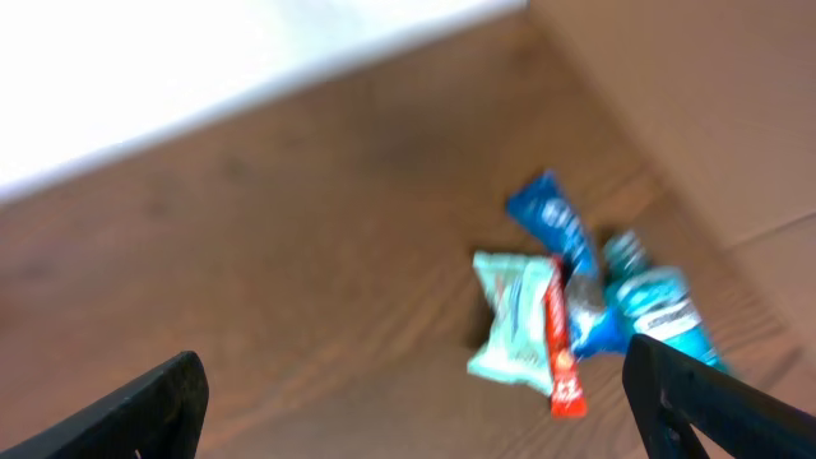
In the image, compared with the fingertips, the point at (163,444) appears lower.
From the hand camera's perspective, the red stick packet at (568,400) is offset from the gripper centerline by 25.5 centimeters down.
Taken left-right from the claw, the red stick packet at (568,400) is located 16.1 centimeters to the right.
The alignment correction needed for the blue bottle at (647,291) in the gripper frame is 24.3 centimeters to the right and 15.9 centimeters down.
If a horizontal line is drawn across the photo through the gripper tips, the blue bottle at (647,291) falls above it.
